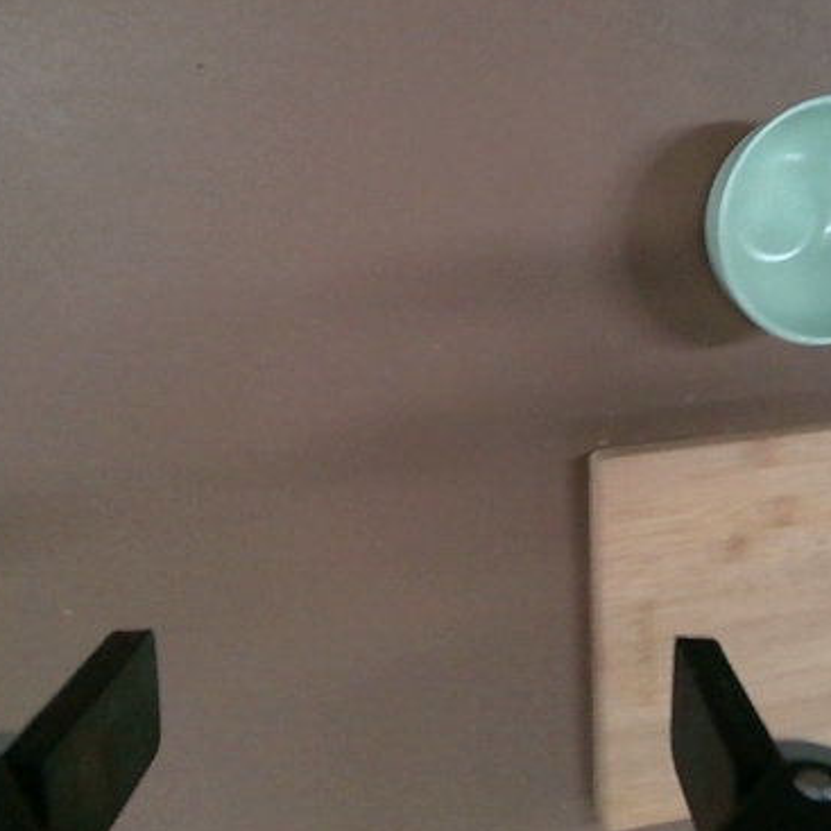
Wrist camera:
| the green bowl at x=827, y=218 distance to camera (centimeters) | 46.2 |
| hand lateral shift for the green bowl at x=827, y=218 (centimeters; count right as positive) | 19.7 |
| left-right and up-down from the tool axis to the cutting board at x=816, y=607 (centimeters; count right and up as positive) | (21.1, -13.9) |
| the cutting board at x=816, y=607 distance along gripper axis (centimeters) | 33.4 |
